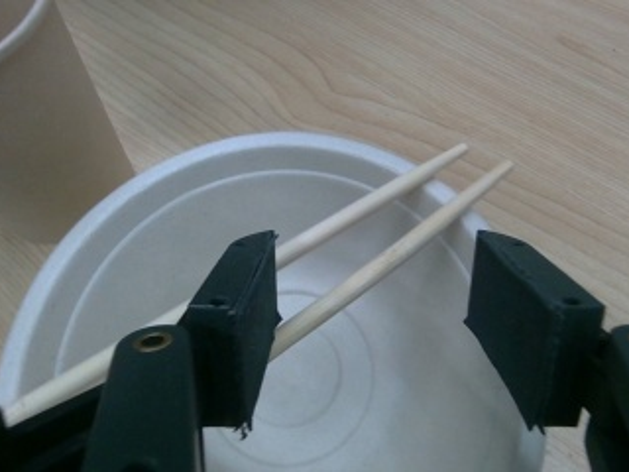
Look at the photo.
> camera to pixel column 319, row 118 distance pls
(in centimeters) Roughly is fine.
Estimated at 20 cm.
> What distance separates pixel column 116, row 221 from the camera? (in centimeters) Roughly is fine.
Somewhere near 13 cm.
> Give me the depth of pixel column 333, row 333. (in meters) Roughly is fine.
I'd say 0.15 m.
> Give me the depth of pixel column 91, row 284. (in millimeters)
About 127 mm from the camera.
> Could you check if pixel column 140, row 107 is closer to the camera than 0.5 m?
yes
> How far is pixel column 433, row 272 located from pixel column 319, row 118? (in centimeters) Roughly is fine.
It comes to 10 cm.
